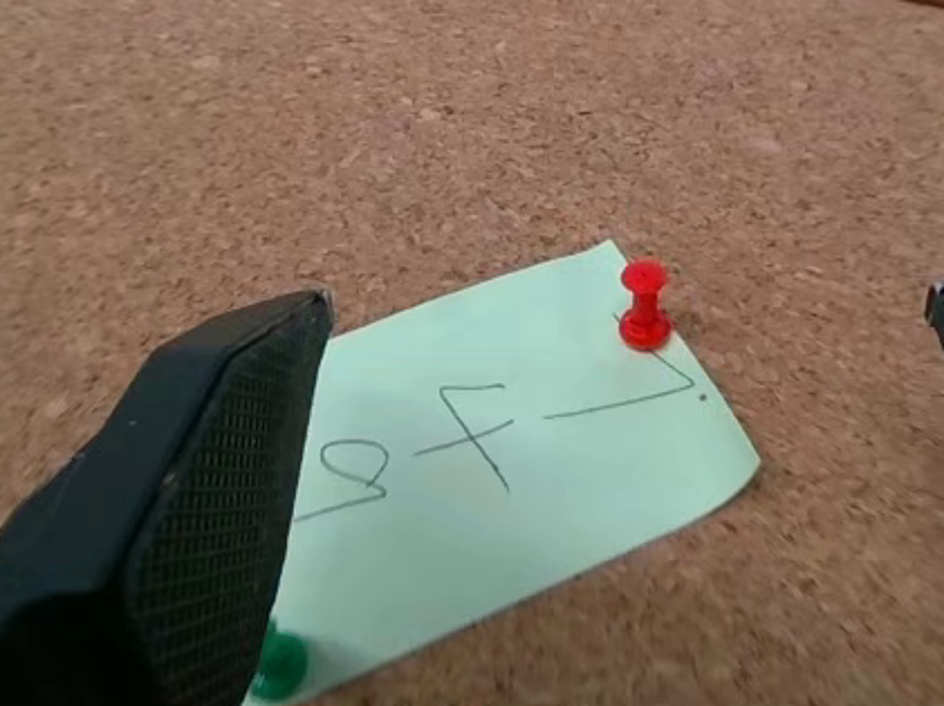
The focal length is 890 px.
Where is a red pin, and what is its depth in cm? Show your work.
Pixel: (644, 308)
Edge pixels: (645, 258), (645, 350)
Span in the image = 350 - 258 = 92 px
True span ≈ 1.5 cm
Depth = focal length * true span / span in the image = 890 * 1.5 / 92 = 14.5 cm
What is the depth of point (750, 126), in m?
0.18
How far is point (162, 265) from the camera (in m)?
0.15
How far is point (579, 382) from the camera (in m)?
0.14
